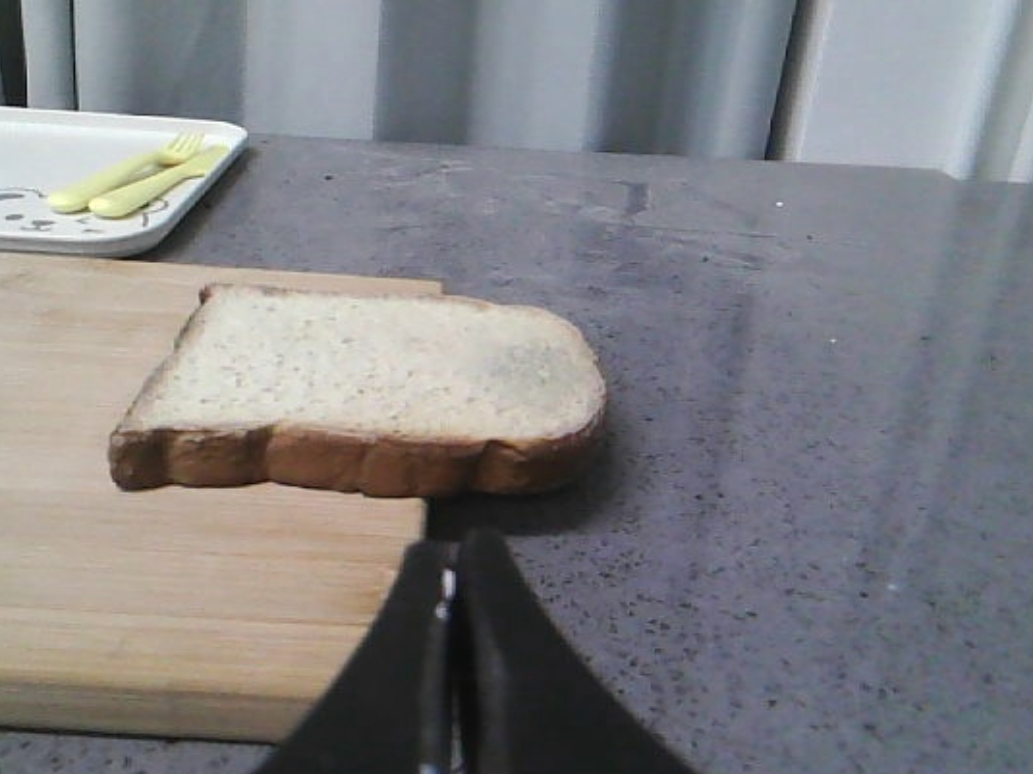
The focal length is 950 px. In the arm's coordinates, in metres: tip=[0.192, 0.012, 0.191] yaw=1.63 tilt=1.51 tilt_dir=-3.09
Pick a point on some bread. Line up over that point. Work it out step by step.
Bread: at (365, 388)
Spot straight below the gripper: below the picture
Error right in the picture ≈ -0.028 m
Error up in the picture ≈ 0.161 m
Picture right, in the arm's axes = (cos(yaw), sin(yaw)) = (cos(1.63), sin(1.63)) = (-0.059, 0.998)
Picture up, in the arm's axes = (-sin(yaw), cos(yaw)) = (-0.998, -0.059)
Move = error right * picture right + error up * picture up = -0.028 * (-0.059, 0.998) + 0.161 * (-0.998, -0.059) = (-0.159, -0.037) m
New position = tip + move = (0.192, 0.012) + (-0.159, -0.037) = (0.033, -0.025) m
Length of the move = sqrt((-0.159)^2 + (-0.037)^2) = 0.163 m
Lined up before the move (within 0.02 m)? 0.163 >= 0.02, so no
